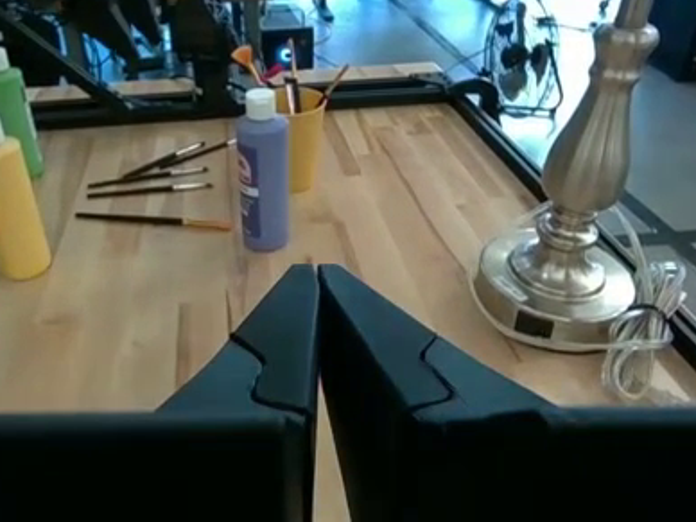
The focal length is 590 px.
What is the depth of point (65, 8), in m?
0.474
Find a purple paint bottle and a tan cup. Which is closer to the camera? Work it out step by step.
Purple paint bottle: at (261, 128), depth ~ 53.2 cm
Tan cup: at (307, 119), depth ~ 63.8 cm
Comparison: 53.2 < 63.8
Closer: purple paint bottle
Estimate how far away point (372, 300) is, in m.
0.088
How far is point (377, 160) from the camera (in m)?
0.755
